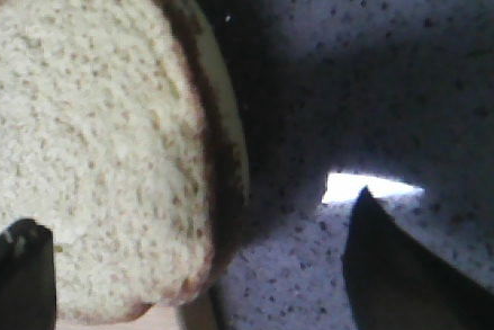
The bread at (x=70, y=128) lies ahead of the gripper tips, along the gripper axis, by 6.3 centimeters.
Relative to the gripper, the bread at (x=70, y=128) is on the left.
